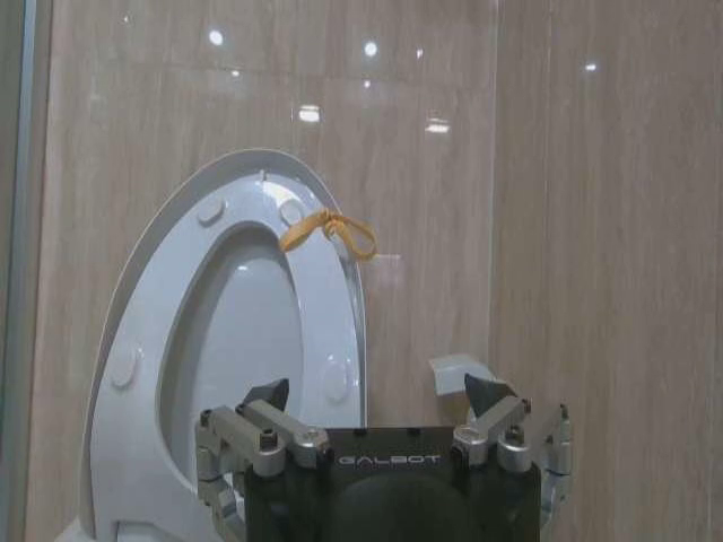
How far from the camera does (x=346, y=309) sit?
521 mm

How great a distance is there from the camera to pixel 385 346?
2.193 ft

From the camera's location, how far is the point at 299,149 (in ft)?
2.355

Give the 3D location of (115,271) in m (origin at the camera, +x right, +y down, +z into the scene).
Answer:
(-0.480, -0.009, 0.700)

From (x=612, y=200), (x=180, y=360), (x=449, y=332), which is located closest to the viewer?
(x=612, y=200)

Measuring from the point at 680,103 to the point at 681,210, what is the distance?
0.212 ft

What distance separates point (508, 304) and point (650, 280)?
1.003ft

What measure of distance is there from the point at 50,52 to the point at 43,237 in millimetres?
304

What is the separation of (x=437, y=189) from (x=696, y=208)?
45.3 centimetres

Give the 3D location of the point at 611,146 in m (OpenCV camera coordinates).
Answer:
(0.251, -0.100, 0.365)

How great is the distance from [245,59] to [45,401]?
62.2 cm

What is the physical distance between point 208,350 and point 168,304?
0.080 metres

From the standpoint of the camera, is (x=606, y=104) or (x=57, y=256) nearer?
(x=606, y=104)

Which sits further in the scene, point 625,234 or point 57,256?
point 57,256

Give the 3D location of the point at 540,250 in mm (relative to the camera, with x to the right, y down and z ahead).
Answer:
(250, -29, 514)

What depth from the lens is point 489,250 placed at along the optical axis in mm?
679

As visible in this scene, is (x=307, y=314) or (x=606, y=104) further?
(x=307, y=314)

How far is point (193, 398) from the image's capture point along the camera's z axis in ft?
1.810

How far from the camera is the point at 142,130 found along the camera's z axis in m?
0.730

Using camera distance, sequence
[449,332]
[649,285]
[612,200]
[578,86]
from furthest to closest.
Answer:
[449,332] > [578,86] > [612,200] > [649,285]

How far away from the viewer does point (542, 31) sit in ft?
1.777

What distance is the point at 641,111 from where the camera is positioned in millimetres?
326

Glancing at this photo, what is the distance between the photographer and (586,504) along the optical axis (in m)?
0.375
